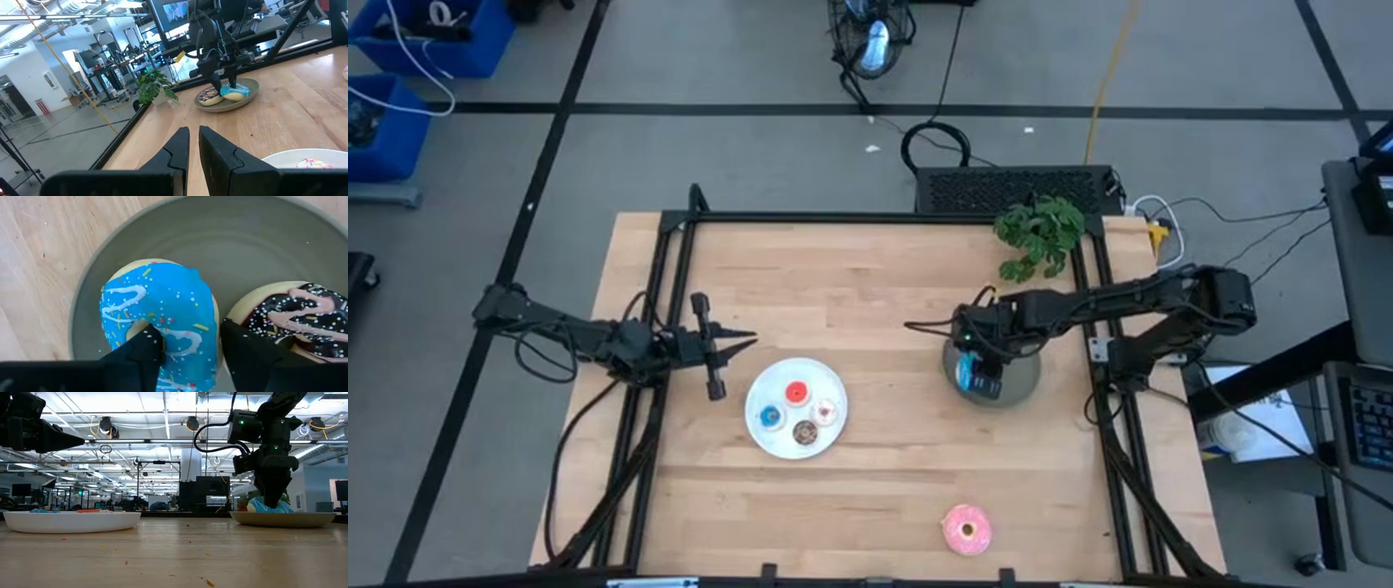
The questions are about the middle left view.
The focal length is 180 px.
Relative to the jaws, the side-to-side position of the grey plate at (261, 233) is 5.0 centimetres to the right.
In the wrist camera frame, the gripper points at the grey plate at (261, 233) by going up.
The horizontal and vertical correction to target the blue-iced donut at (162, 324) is 1.6 centimetres to the left and 1.2 centimetres up.
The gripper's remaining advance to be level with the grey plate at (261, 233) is 3.4 centimetres.
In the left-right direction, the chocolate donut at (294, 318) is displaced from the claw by 5.3 centimetres to the right.
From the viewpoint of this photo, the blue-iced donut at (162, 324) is 8.7 centimetres away.
